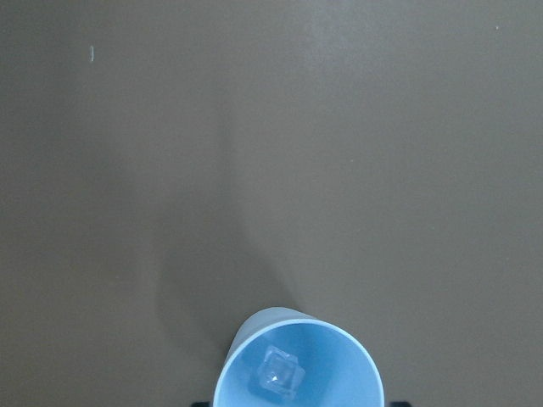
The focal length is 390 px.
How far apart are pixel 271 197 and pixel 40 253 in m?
0.14

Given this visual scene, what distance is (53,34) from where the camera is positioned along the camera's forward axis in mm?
248

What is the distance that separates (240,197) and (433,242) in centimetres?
13.6

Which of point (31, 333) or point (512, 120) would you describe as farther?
point (512, 120)

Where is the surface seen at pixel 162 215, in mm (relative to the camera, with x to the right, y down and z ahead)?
(-69, 6, 249)

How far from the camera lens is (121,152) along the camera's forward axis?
0.816 feet

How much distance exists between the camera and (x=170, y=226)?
249mm

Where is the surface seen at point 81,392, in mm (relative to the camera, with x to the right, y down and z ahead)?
(-114, 112, 236)

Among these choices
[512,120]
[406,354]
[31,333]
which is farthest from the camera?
[512,120]

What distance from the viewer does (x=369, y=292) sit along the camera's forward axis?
263mm

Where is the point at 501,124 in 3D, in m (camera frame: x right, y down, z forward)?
(0.165, -0.059, 0.284)

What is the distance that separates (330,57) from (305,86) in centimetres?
2.8

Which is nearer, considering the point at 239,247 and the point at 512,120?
the point at 239,247

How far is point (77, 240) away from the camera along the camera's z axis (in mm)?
242

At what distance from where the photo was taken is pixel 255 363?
245 millimetres

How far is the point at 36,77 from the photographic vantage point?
0.805 ft

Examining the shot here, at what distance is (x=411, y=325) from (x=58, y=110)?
0.27 metres

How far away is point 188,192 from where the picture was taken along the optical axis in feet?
0.83

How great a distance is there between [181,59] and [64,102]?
7.8cm

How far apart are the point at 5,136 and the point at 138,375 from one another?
168 mm

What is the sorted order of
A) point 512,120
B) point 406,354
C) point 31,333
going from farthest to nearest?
point 512,120
point 406,354
point 31,333

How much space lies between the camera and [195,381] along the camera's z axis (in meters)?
0.24

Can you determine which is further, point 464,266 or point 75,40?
point 464,266
